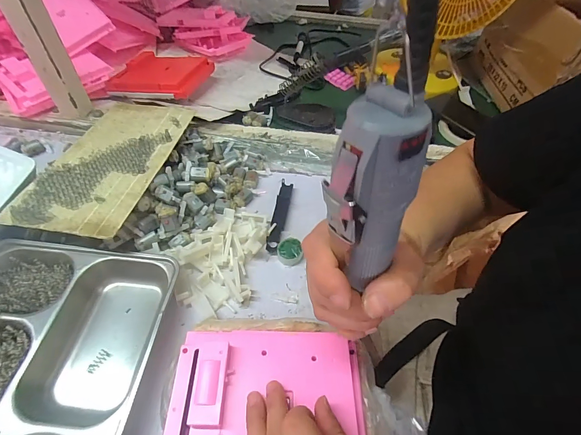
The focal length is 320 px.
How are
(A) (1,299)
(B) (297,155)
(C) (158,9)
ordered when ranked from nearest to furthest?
(A) (1,299)
(B) (297,155)
(C) (158,9)

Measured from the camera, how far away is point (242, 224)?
43.6 centimetres

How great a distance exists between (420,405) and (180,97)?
1.875 ft

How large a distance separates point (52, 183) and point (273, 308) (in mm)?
303

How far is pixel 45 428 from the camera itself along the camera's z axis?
0.862ft

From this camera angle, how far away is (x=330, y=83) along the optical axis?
0.675 metres

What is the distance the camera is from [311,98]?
2.064ft

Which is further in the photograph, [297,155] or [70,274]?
[297,155]

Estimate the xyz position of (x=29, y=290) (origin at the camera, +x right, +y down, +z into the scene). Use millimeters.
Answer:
(-285, 79, 345)

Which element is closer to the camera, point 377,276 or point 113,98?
point 377,276

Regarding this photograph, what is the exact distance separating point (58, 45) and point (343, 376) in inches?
22.61

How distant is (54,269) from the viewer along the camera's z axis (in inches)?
14.42

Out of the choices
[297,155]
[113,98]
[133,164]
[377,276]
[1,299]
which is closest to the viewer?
[377,276]

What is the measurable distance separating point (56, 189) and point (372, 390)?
1.341 feet

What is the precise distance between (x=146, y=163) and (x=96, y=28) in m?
0.376

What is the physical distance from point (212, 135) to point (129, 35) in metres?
0.360

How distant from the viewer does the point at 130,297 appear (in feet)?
1.195

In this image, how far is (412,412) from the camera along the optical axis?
0.351m

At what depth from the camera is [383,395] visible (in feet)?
0.961

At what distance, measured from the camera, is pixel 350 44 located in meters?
0.827

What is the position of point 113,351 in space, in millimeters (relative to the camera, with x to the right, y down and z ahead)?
(-184, 140, 331)

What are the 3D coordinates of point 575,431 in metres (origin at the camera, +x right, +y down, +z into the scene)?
(0.267, 0.201, 0.297)

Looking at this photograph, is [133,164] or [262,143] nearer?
[133,164]
